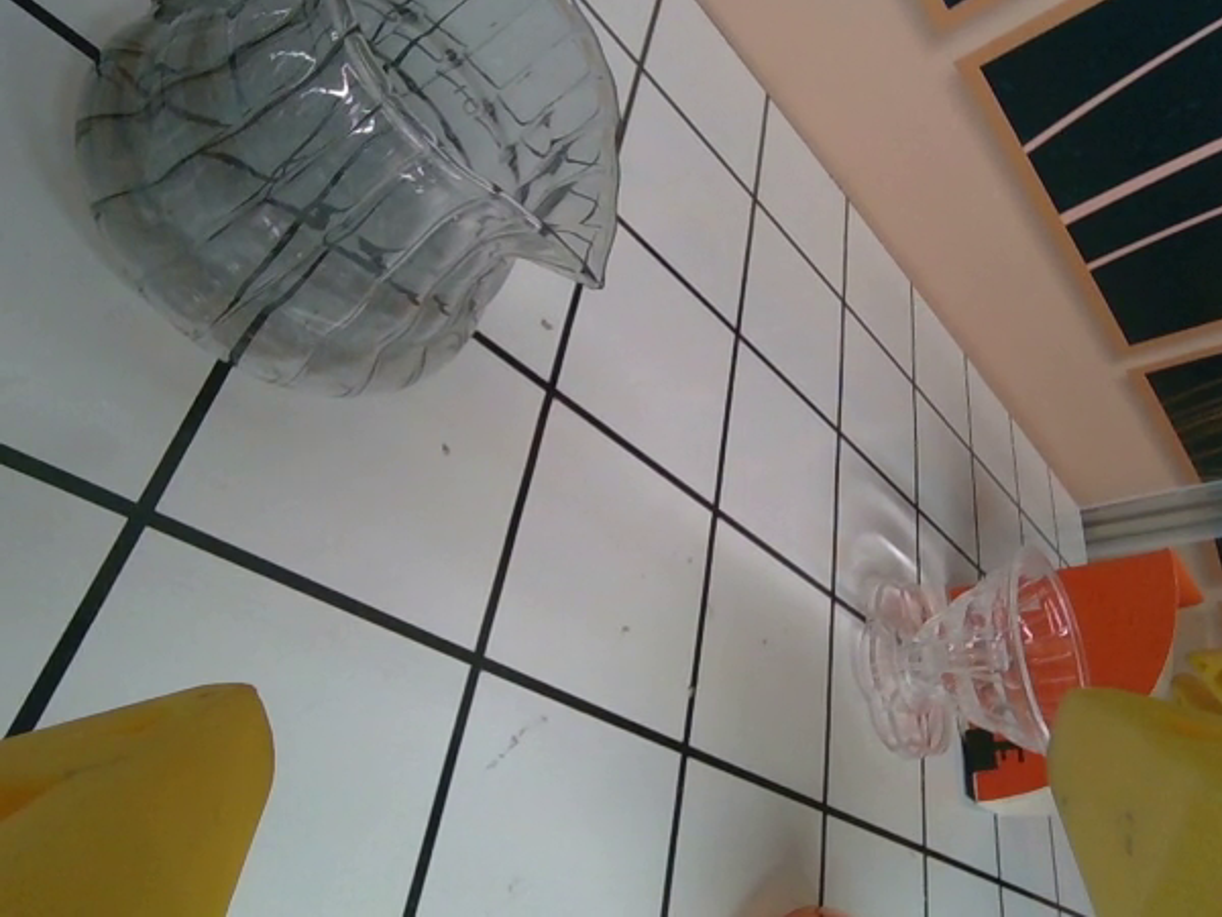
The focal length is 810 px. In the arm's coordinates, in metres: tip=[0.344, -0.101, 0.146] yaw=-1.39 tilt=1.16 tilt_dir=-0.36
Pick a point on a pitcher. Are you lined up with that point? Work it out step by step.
Pitcher: pixel (332, 137)
Going straight down, the gripper lands at: (176, 763)
Error right in the image ~ -0.029 m (as if seen from straight overhead; perspective puts the point's pixel right of the landing spot)
Error up in the image ~ 0.110 m
Image right, in the arm's axes = (cos(yaw), sin(yaw)) = (cos(-1.39), sin(-1.39)) = (0.180, -0.984)
Image up, in the arm's axes = (-sin(yaw), cos(yaw)) = (0.984, 0.180)
Move = error right * image right + error up * image up = -0.029 * (0.180, -0.984) + 0.110 * (0.984, 0.180) = (0.103, 0.048) m
New position = tip + move = (0.344, -0.101) + (0.103, 0.048) = (0.447, -0.053) m
Distance to move = sqrt(0.103**2 + 0.048**2) = 0.114 m
Lined up (within 0.02 m)? 0.114 >= 0.02, so no
